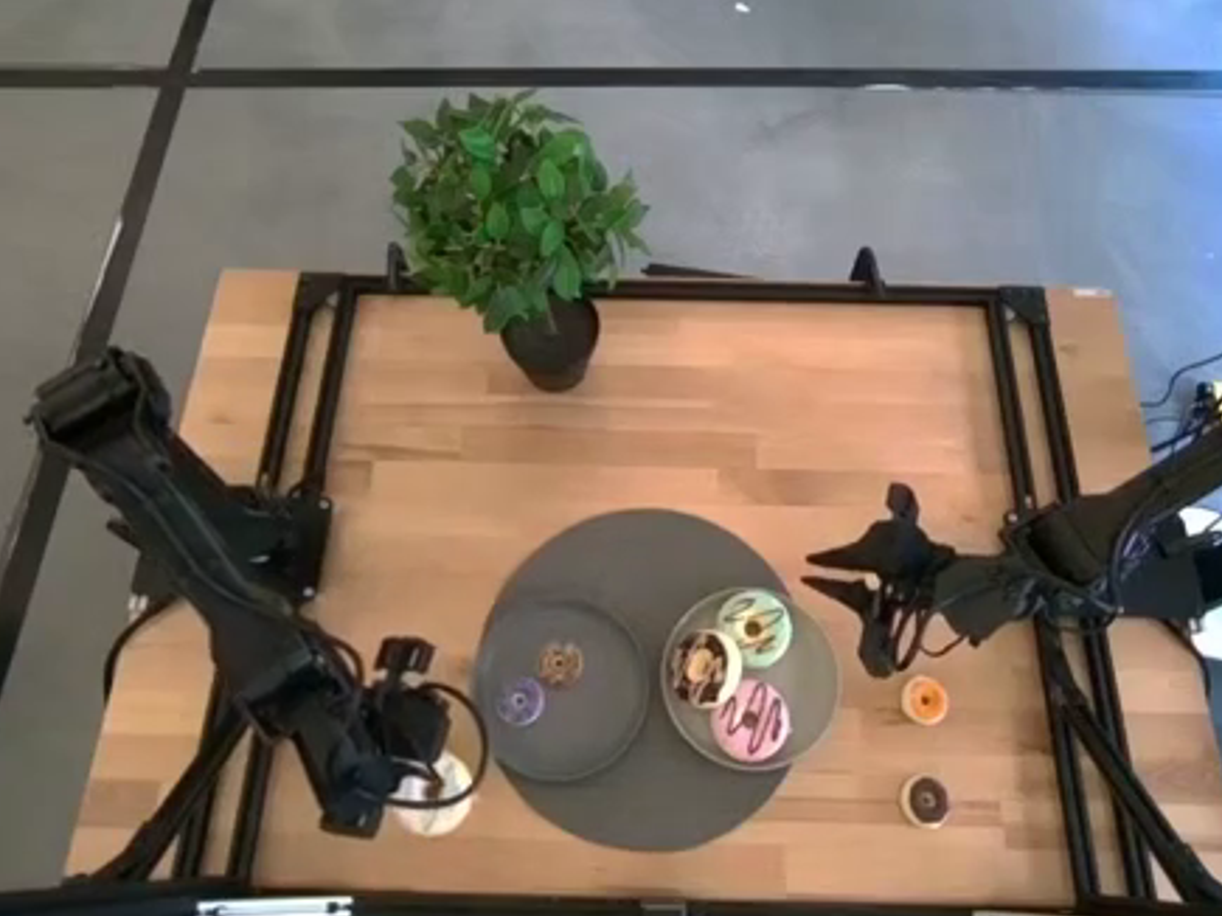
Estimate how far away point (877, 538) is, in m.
0.796
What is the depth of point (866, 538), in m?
0.860
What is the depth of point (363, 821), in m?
0.783
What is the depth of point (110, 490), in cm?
65.3
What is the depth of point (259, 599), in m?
0.702
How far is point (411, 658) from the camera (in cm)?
85.9
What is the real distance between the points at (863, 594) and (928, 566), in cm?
6.7
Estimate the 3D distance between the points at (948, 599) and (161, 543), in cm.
61.3
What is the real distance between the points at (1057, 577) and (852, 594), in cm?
17.7
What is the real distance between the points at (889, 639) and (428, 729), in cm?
41.7
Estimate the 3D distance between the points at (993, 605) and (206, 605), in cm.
61.2
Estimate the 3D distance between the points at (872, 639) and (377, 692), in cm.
44.4
